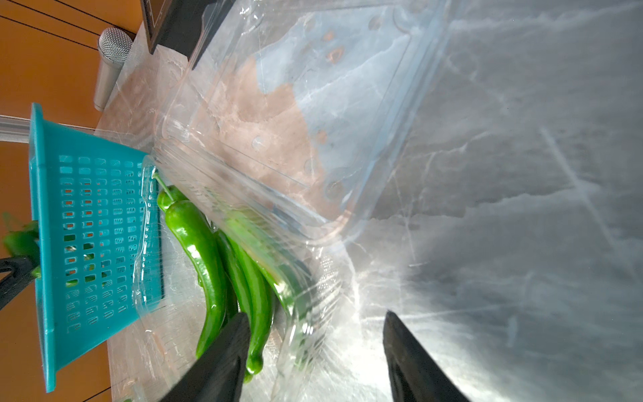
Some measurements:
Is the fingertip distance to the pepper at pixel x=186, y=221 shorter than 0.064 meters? no
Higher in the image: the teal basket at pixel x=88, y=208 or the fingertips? the teal basket at pixel x=88, y=208
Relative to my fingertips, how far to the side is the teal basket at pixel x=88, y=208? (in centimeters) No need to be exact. 25 left
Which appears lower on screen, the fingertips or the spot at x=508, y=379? the spot at x=508, y=379
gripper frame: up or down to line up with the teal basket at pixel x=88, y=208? down
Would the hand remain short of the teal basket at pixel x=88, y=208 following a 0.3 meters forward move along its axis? no
